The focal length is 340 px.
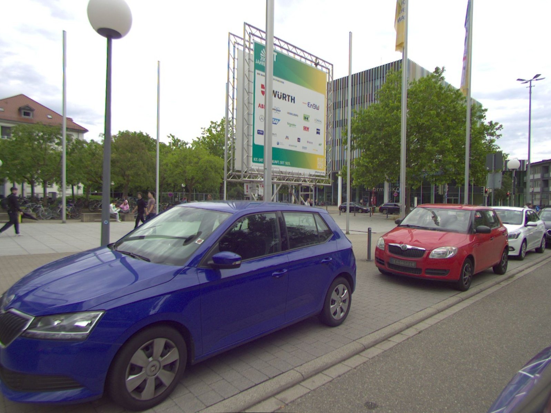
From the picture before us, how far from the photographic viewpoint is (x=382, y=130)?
87.7 ft

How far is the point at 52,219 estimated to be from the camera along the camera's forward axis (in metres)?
20.1

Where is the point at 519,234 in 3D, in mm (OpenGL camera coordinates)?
(6876, -762, -10135)

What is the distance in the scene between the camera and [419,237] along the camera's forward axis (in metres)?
6.37

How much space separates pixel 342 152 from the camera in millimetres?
76535

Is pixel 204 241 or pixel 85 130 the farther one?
pixel 85 130

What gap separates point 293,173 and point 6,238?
9.66m

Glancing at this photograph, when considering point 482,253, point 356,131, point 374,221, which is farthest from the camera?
point 356,131

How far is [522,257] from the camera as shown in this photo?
10151 millimetres

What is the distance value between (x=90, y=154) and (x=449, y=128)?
29299mm

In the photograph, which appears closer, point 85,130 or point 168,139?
point 85,130

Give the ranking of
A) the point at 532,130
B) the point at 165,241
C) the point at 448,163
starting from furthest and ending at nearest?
the point at 532,130, the point at 448,163, the point at 165,241

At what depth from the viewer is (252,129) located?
820 cm

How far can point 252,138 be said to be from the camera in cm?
819

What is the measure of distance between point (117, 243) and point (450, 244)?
537 cm

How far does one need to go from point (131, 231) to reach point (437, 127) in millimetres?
25082

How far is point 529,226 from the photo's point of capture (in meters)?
10.5

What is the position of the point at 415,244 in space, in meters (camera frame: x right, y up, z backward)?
(2.49, -0.65, -6.27)

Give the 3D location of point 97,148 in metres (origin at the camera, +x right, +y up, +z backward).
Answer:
(-12.40, 3.86, -23.02)

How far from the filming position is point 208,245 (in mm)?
4424

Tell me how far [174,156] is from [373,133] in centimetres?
1591

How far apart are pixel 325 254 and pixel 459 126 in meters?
21.7

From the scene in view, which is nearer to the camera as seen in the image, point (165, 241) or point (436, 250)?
point (165, 241)
